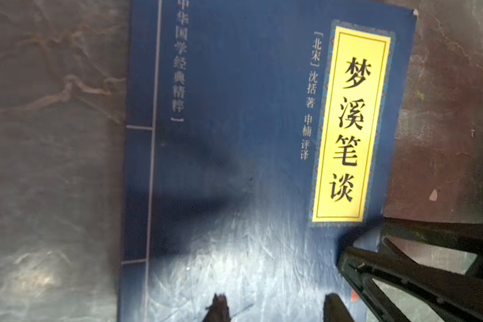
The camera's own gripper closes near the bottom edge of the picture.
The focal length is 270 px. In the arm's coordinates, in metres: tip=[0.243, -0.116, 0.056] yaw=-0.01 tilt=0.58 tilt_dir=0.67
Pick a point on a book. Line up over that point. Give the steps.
Book: pixel (267, 61)
Spot straight below the gripper: (235, 252)
Gap right in the image ≈ 0.017 m
Gap up in the image ≈ 0.087 m
Image right, in the arm's axes = (cos(yaw), sin(yaw)) = (cos(-0.01), sin(-0.01)) = (1.000, -0.010)
Image up, in the arm's axes = (-sin(yaw), cos(yaw)) = (0.010, 1.000)
Move = gap right · image right + gap up · image up = 0.017 · (1.000, -0.010) + 0.087 · (0.010, 1.000) = (0.018, 0.087) m
New position = tip + move = (0.243, -0.116) + (0.018, 0.087) = (0.261, -0.029) m
Distance to move = √(0.018² + 0.087²) = 0.089 m
Lined up already (within 0.02 m)? 0.089 ≥ 0.02, so no
